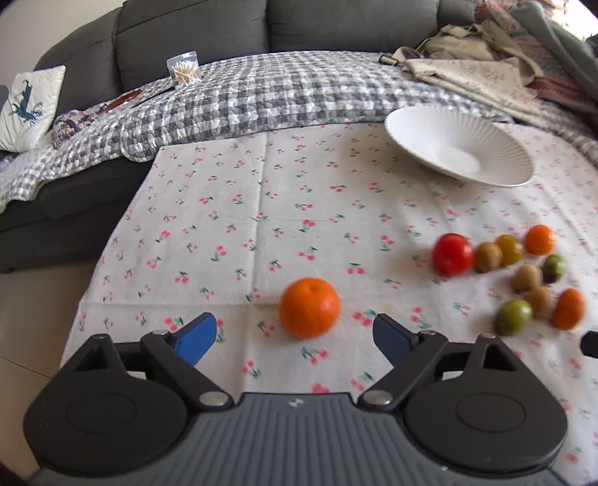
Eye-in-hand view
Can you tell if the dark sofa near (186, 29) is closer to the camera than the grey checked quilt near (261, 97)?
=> no
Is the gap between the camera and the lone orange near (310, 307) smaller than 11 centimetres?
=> no
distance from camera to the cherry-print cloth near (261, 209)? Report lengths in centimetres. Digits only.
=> 28.9
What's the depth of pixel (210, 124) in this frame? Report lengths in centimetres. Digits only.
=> 39.9
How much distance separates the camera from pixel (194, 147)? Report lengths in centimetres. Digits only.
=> 39.9
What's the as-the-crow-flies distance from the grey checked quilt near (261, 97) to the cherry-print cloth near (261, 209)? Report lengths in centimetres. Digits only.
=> 23.3
